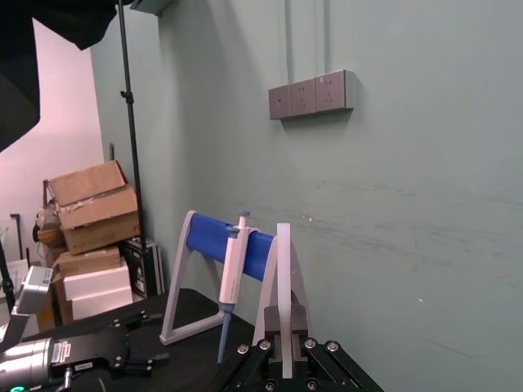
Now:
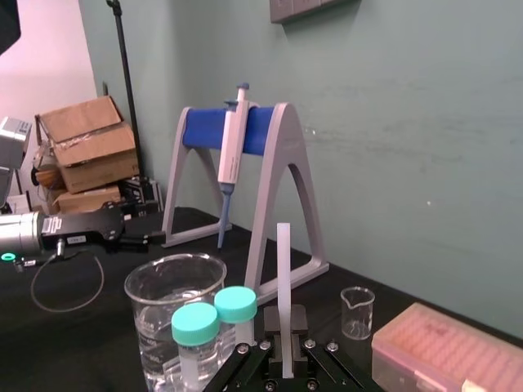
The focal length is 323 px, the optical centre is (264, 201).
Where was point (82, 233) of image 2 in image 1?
[90, 360]
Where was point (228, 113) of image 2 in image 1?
[230, 239]
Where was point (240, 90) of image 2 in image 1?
[241, 217]
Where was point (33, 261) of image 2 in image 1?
[39, 386]
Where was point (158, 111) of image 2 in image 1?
[162, 178]
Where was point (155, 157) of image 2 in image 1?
[157, 219]
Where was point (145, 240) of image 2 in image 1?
[149, 366]
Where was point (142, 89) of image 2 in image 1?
[147, 156]
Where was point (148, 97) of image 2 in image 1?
[152, 164]
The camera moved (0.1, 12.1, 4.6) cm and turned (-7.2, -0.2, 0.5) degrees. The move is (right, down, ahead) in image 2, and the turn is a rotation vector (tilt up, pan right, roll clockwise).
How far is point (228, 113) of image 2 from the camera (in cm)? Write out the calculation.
Match in image 1: (230, 239)
Lens distortion: small
Without the rotation = (230, 239) rotated by (7.2, 0.2, -0.5) degrees = (232, 199)
Disparity in y = 199 - 113 = 86 px
Pixels from centre = 199 - 201 = -2 px
Depth = (focal length * move down - pixels from centre * move ahead) / disparity = (323 * 12.1 - (-2) * 4.6) / 86 = (3908.3 - (-9.2)) / 86 = 3917.5 / 86 = 45.6 cm
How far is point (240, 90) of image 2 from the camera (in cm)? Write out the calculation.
Match in image 1: (241, 217)
Lens distortion: small
Without the rotation = (241, 217) rotated by (7.2, 0.2, -0.5) degrees = (242, 177)
Disparity in y = 177 - 90 = 87 px
Pixels from centre = 177 - 201 = -24 px
Depth = (focal length * move down - pixels from centre * move ahead) / disparity = (323 * 12.1 - (-24) * 4.6) / 87 = (3908.3 - (-110.4)) / 87 = 4018.7 / 87 = 46.2 cm
